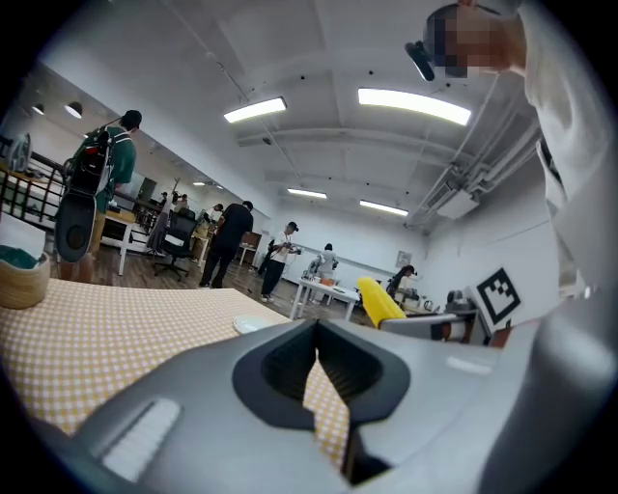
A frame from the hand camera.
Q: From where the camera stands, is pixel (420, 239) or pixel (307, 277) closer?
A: Pixel (307, 277).
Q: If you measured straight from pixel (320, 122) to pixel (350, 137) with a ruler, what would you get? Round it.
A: Approximately 66 centimetres.
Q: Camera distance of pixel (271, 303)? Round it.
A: Approximately 266 centimetres.
